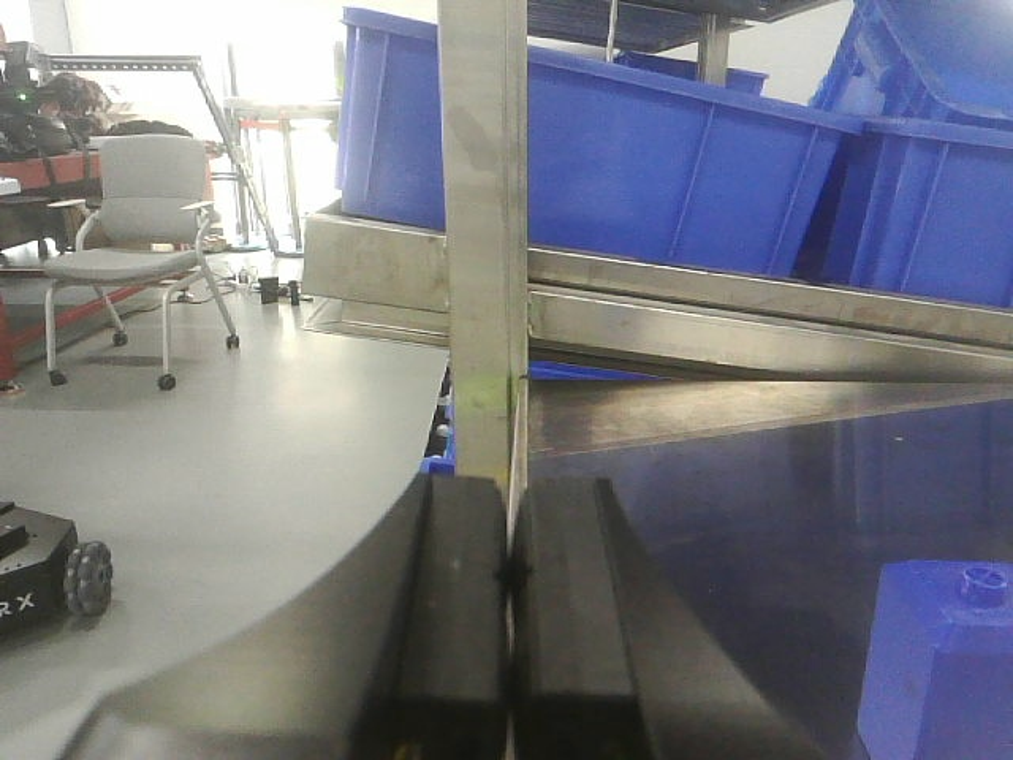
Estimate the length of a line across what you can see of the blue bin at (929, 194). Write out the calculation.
Physical size ~ 14.3 cm
Edge pixels: (916, 293), (940, 122)
Size in pixels = sqrt((940 - 916)**2 + (293 - 122)**2) = 173 px
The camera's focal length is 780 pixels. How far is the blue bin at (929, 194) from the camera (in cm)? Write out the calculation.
Distance = focal length * physical size / size in pixels = 780 * 14.3 / 173 = 64.5 cm
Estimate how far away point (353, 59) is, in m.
0.655
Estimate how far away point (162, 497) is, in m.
1.751
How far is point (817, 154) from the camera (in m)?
0.701
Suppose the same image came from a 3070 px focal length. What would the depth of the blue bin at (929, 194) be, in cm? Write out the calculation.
Distance = focal length * physical size / size in pixels = 3070 * 14.3 / 173 = 253.8 cm
